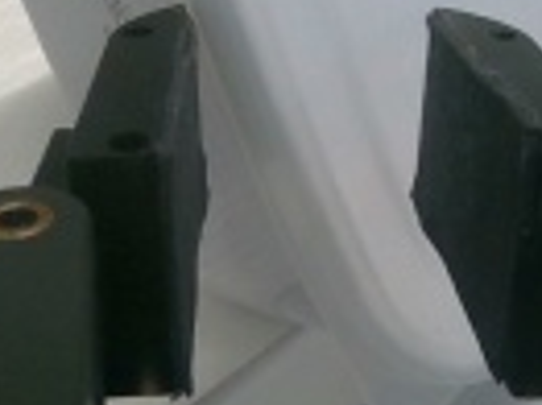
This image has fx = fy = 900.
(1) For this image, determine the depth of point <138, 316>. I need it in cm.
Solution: ~8.5 cm.
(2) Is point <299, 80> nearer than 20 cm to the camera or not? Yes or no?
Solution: Yes.
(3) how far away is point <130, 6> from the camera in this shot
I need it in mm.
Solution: ~162 mm.
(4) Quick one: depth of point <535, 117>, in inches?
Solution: ~3.4 in.
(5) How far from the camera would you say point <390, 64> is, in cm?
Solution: ~16.8 cm.
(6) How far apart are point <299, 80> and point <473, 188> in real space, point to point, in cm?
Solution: ~4.7 cm.
